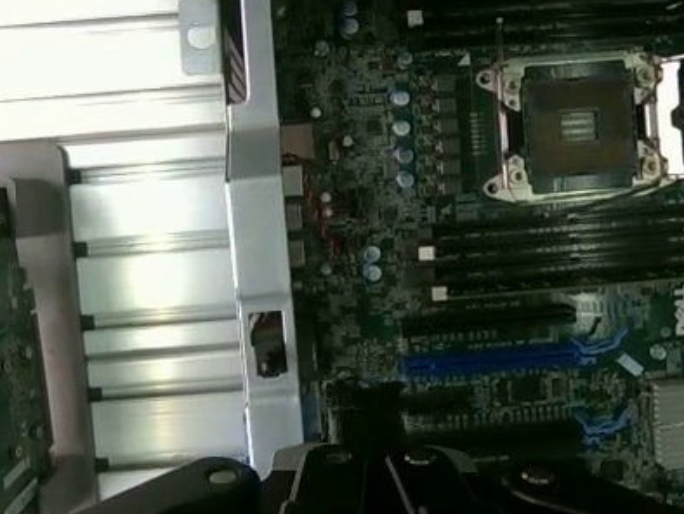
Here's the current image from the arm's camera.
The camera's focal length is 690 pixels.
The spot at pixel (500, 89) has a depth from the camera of 34 cm.
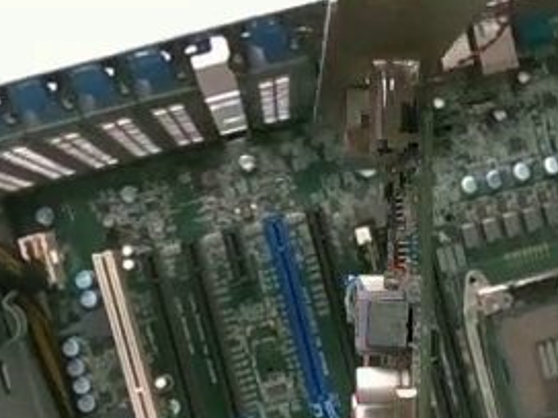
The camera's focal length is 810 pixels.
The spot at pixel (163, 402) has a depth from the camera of 39 cm.
